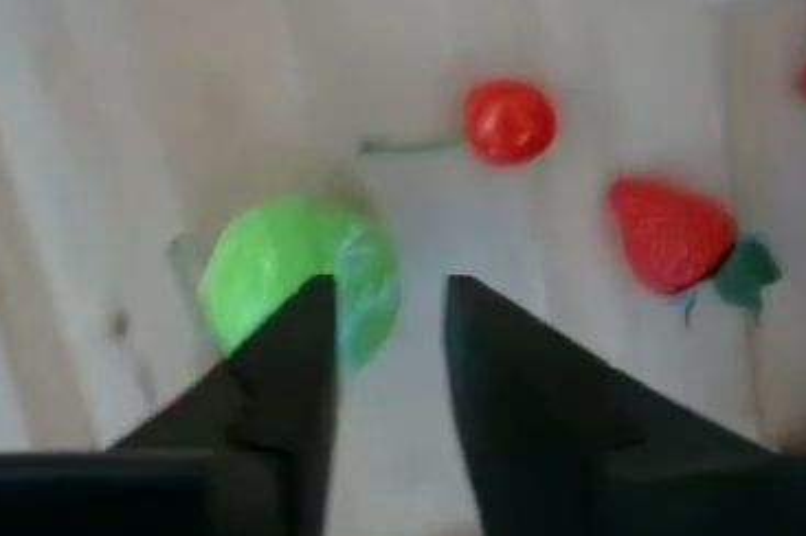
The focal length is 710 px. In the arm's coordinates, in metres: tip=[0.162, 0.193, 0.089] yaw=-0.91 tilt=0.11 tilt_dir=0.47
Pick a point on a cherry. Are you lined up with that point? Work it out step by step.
Cherry: pixel (512, 119)
Where the gripper would land: (368, 172)
Offset right in the picture ≈ 0.036 m
Offset up in the picture ≈ 0.017 m
Picture right, in the arm's axes = (cos(yaw), sin(yaw)) = (cos(-0.91), sin(-0.91)) = (0.614, -0.790)
Picture up, in the arm's axes = (-sin(yaw), cos(yaw)) = (0.790, 0.614)
Move = offset right × picture right + offset up × picture up = 0.036 × (0.614, -0.790) + 0.017 × (0.790, 0.614) = (0.036, -0.018) m
New position = tip + move = (0.162, 0.193) + (0.036, -0.018) = (0.198, 0.175) m
Length of the move = √(0.036² + (-0.018)²) = 0.040 m
Lined up (within 0.02 m)? 0.040 ≥ 0.02, so no
